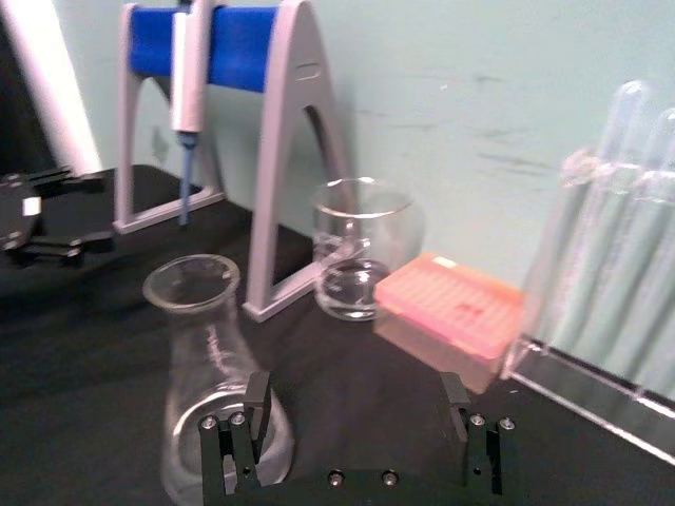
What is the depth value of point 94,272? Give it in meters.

Approximately 0.480 m.

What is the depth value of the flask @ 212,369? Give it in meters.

Approximately 0.225 m.

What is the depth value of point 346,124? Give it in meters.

Approximately 0.448 m.

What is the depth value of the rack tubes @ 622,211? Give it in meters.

Approximately 0.299 m.

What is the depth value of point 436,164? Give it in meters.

Approximately 0.392 m.

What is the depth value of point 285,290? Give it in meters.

Approximately 0.432 m.

